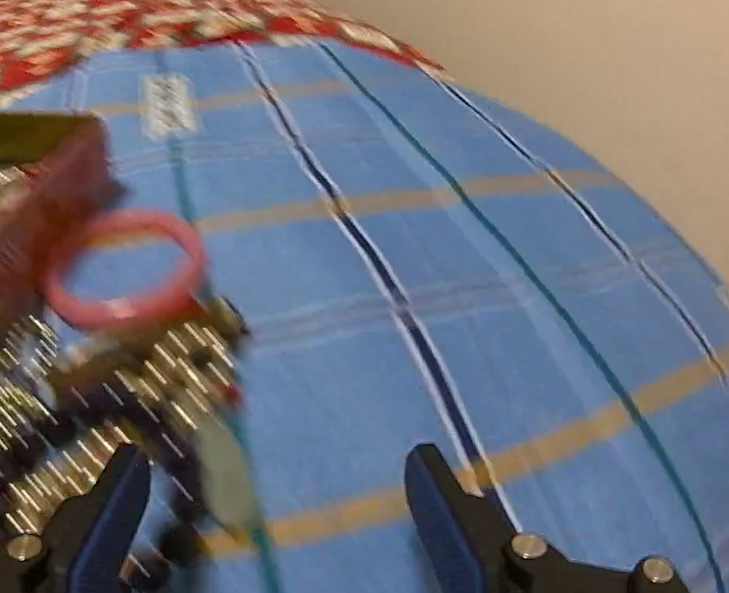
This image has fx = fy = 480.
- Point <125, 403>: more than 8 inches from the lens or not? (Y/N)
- N
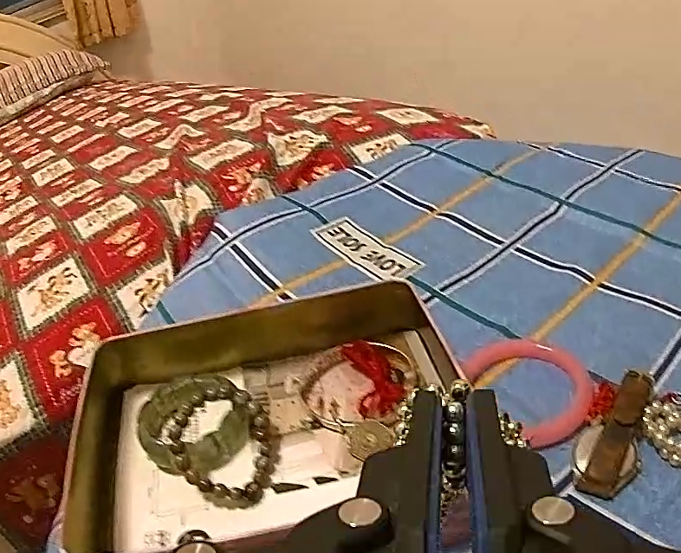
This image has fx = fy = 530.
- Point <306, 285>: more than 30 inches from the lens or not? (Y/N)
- N
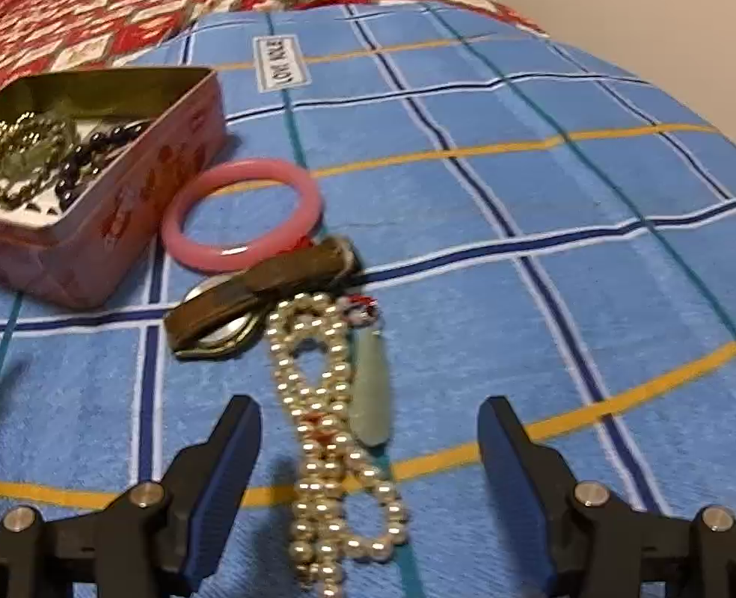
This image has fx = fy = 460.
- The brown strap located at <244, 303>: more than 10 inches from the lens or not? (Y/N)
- N
